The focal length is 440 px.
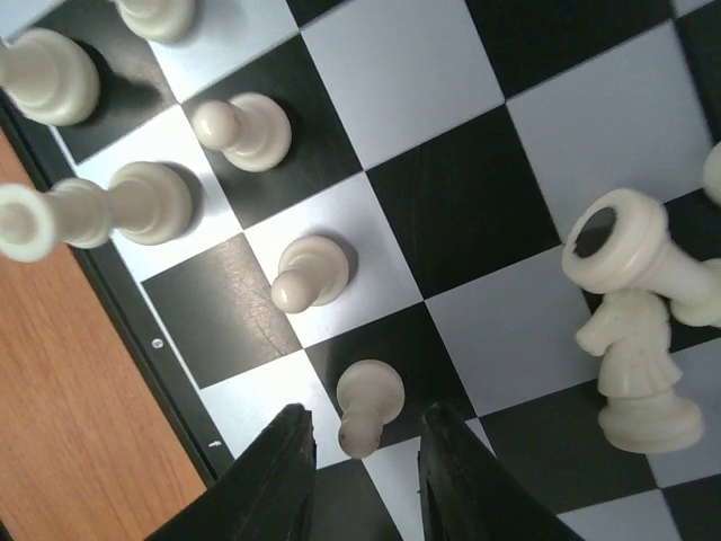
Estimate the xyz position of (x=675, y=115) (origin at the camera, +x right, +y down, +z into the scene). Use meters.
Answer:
(0.060, -0.029, 0.083)

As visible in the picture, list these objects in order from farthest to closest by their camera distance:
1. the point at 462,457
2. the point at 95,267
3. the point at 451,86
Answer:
the point at 95,267, the point at 451,86, the point at 462,457

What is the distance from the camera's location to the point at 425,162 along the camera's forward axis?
0.304ft

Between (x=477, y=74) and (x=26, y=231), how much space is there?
8.4 centimetres

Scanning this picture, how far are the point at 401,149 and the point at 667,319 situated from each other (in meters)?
0.063

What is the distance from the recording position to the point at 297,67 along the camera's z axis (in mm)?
92

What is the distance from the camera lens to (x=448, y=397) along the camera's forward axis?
0.341 feet

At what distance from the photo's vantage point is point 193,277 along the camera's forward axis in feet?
0.352

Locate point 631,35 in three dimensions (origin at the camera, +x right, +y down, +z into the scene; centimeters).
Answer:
(5.1, -4.4, 8.2)

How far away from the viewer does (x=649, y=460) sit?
0.100 m

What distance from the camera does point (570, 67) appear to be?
84 millimetres

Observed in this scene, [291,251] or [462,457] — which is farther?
[291,251]

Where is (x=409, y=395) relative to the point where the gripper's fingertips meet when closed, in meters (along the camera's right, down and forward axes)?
(0.011, -0.004, 0.010)

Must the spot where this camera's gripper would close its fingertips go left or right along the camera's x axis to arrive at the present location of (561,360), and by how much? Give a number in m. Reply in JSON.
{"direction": "right", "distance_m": 0.044}

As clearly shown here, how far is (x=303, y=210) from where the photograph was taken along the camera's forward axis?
0.099 meters

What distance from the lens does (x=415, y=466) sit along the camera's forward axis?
4.31 inches

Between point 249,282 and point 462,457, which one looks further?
point 249,282

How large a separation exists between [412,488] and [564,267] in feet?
0.220

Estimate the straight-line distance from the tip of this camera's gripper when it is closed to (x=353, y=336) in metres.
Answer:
0.020

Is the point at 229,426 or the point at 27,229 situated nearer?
the point at 27,229

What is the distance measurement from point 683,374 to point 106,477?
0.172 metres

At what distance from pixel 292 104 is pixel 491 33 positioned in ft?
0.139

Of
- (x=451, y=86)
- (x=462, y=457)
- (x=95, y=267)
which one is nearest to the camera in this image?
(x=462, y=457)

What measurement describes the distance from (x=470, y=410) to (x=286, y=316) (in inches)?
1.92

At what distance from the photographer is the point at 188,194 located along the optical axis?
0.101 m

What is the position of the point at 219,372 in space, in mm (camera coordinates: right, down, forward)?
(-36, 26, 112)

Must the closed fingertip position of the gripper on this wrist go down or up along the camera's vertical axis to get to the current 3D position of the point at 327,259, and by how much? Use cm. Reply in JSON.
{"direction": "up", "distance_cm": 3.6}
